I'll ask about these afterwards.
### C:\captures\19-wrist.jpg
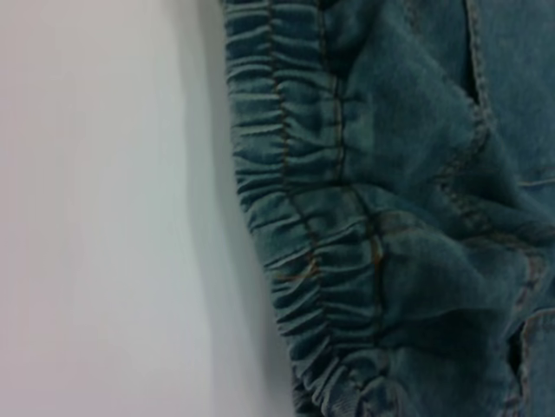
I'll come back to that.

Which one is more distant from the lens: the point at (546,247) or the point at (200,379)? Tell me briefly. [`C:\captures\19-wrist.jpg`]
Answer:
Farther: the point at (546,247)
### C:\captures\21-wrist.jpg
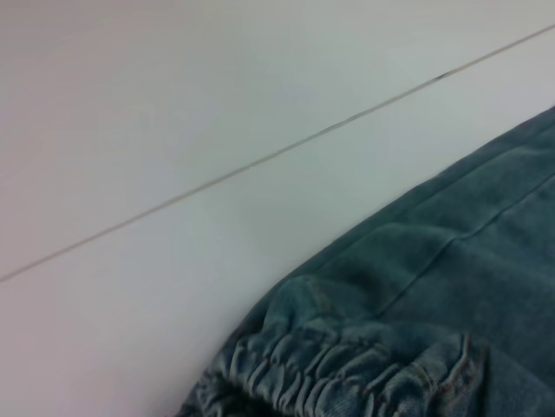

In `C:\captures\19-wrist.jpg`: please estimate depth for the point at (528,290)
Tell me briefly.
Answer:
About 0.212 m from the camera.
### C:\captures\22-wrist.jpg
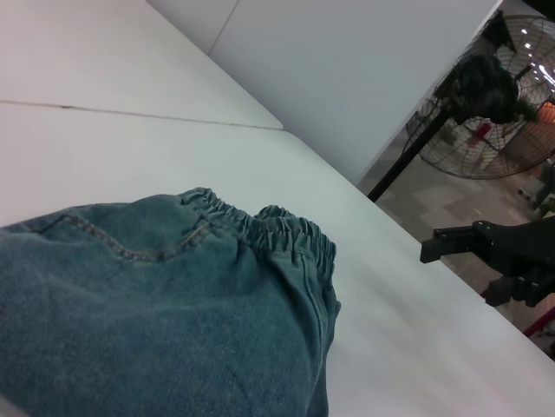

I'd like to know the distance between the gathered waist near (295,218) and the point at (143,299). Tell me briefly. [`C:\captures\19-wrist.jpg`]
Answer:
About 0.060 m, straight-line.
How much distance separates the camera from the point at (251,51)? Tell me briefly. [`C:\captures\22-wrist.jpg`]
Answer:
The depth is 0.981 m.
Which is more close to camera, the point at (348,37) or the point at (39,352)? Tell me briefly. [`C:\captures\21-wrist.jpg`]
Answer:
The nearer one is the point at (39,352).
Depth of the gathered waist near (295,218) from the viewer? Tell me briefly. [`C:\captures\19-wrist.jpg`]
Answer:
Roughly 0.193 m.
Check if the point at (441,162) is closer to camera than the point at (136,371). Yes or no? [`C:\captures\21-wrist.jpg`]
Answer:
no
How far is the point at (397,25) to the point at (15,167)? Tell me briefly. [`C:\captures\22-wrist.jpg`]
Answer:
The distance is about 0.677 m.
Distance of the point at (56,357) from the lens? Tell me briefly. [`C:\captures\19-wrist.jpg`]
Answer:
About 0.160 m.
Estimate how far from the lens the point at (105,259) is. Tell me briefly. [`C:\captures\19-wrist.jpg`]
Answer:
Somewhere near 0.169 m.
